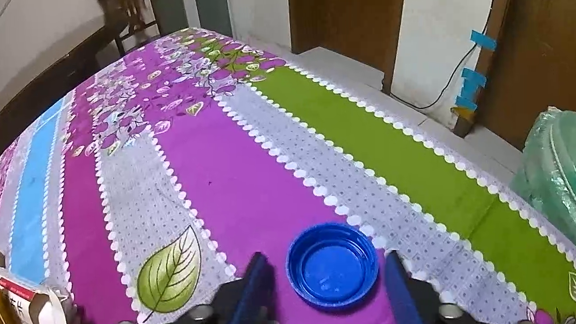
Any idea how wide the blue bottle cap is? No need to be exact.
4 cm.
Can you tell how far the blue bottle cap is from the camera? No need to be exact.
12 cm.
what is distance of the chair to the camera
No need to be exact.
111 cm.
